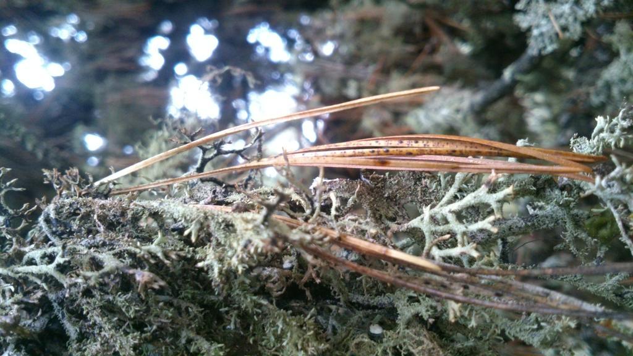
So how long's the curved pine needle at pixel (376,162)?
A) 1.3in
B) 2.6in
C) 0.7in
B
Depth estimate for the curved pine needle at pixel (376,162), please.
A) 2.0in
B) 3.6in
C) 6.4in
B
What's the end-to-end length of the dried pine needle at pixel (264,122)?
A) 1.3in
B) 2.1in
B
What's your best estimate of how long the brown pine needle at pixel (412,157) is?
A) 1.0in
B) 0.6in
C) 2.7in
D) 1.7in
C
